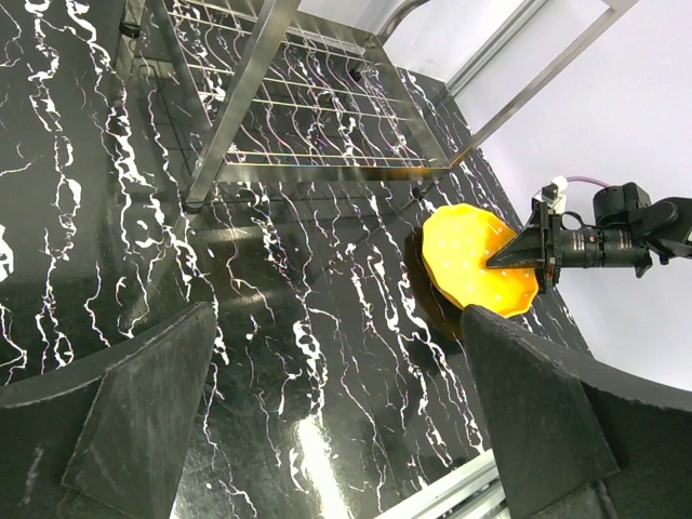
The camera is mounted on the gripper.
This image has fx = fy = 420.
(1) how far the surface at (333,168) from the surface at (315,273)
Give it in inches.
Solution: 4.8 inches
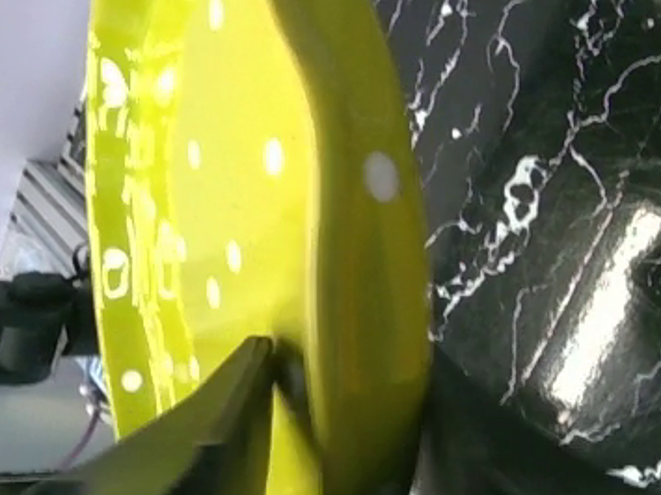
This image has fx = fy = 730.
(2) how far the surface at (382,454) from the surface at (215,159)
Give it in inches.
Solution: 4.0 inches
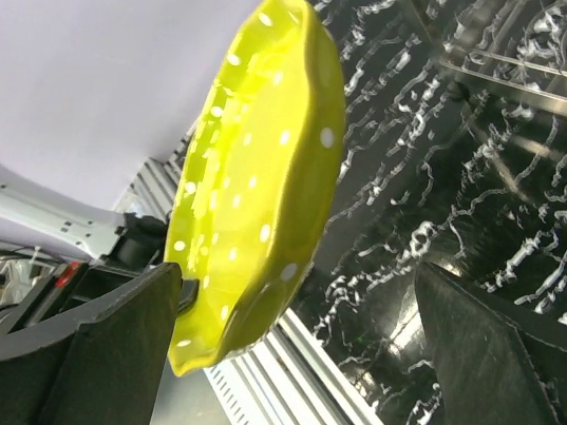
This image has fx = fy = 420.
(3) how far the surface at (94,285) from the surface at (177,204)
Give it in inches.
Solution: 3.0 inches
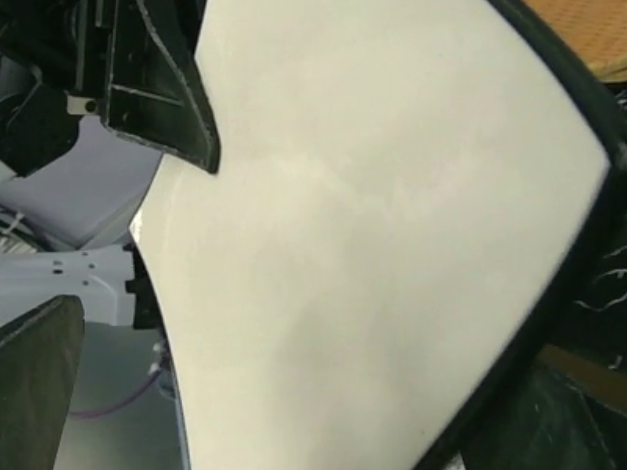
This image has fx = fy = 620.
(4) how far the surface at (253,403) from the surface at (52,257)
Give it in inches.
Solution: 15.6 inches
